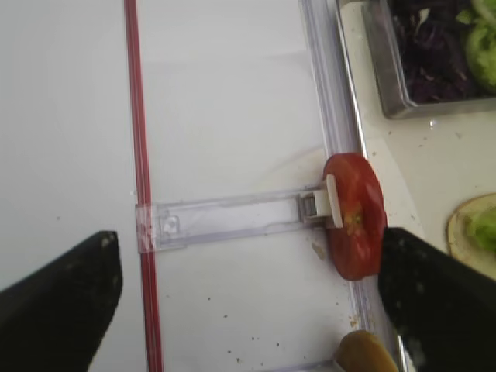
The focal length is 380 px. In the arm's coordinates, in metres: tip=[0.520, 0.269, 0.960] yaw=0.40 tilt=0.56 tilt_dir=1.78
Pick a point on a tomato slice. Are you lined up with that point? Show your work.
Tomato slice: pixel (355, 244)
Where the gripper would land: (220, 242)
Gap right in the picture: about 0.090 m
Gap up in the picture: about 0.000 m
Picture right, in the arm's axes = (cos(yaw), sin(yaw)) = (cos(0.40), sin(0.40)) = (0.921, 0.389)
Picture up, in the arm's axes = (-sin(yaw), cos(yaw)) = (-0.389, 0.921)
Move = gap right * picture right + gap up * picture up = 0.090 * (0.921, 0.389) + 0.000 * (-0.389, 0.921) = (0.083, 0.035) m
New position = tip + move = (0.520, 0.269) + (0.083, 0.035) = (0.603, 0.304) m
Distance to move = sqrt(0.083^2 + 0.035^2) = 0.090 m
Lined up (within 0.02 m)? 0.090 >= 0.02, so no
